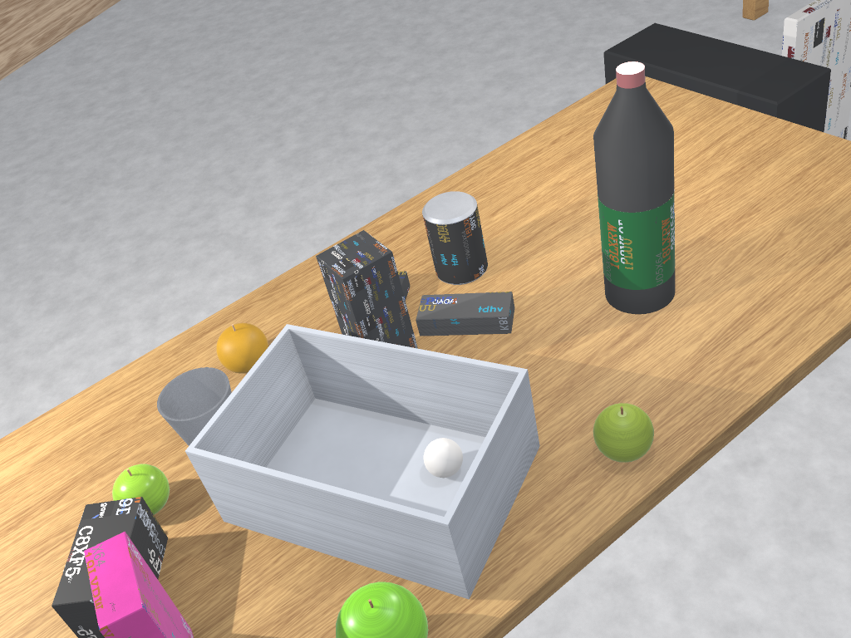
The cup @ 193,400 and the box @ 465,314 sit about thirty-five centimetres from each other.
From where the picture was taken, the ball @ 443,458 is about ninety-four centimetres away.
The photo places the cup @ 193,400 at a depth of one hundred nine centimetres.
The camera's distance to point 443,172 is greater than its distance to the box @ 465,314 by one hundred sixty-four centimetres.
